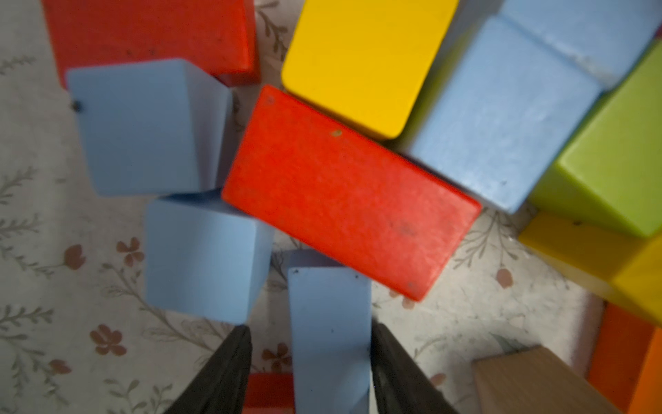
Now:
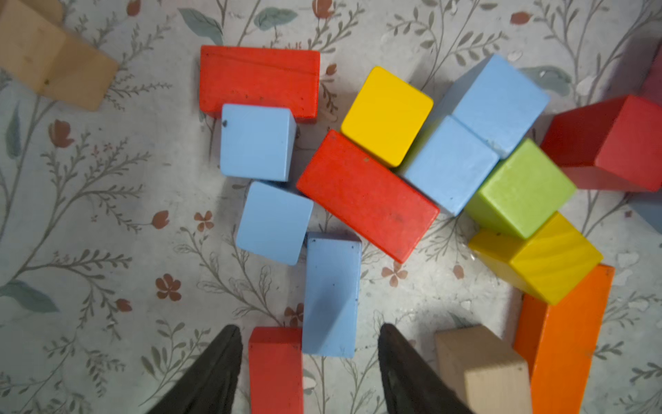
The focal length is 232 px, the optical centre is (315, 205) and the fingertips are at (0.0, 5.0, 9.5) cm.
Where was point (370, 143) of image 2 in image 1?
[341, 100]
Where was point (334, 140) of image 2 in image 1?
[274, 106]
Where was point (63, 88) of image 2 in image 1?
out of view
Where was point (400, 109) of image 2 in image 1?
[395, 21]
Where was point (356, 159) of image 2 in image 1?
[318, 135]
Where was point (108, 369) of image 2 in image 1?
out of view
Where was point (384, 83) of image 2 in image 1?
out of view
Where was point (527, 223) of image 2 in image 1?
[650, 208]
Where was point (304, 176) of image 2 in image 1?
[233, 180]
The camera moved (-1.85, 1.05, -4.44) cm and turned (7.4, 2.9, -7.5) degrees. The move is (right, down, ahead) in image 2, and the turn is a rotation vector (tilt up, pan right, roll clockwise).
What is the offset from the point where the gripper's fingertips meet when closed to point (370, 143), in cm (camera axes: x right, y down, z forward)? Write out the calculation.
Same point in image 1: (341, 100)
Lens distortion: small
Corrected for the turn = (341, 100) rotated by (-7.4, -2.9, 7.5) degrees = (339, 138)
Parallax in x = 339 − 370 = -31 px
Pixels from centre = 339 − 315 = 24 px
Depth = (focal length × move right − pixels from centre × move ahead) / parallax = (232 × (-1.85) − 24 × (-4.44)) / (-31) = (-429.2 − (-106.56)) / (-31) = -322.64 / (-31) = 10.4 cm
Right of the camera ≈ 2.5 cm
Down from the camera ≈ -2.6 cm
From the fingertips = (right, down, depth) − fingertips = (2.5, -2.6, 10.4) − (0.0, 5.0, 9.5) = (2.5, -7.6, 0.9) cm
Would the fingertips close on that exact spot? no
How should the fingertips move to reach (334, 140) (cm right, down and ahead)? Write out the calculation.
Same point in image 1: (274, 106)
Lens distortion: small
Corrected for the turn = (274, 106) rotated by (-7.4, -2.9, 7.5) degrees = (275, 134)
Parallax in x = 275 − 334 = -59 px
Pixels from centre = 275 − 315 = -40 px
Depth = (focal length × move right − pixels from centre × move ahead) / parallax = (232 × (-1.85) − (-40) × (-4.44)) / (-59) = (-429.2 − 177.6) / (-59) = -606.8 / (-59) = 10.3 cm
Right of the camera ≈ 0.9 cm
Down from the camera ≈ -2.7 cm
From the fingertips = (right, down, depth) − fingertips = (0.9, -2.7, 10.3) − (0.0, 5.0, 9.5) = (0.9, -7.7, 0.8) cm
Would the fingertips close on that exact spot? no
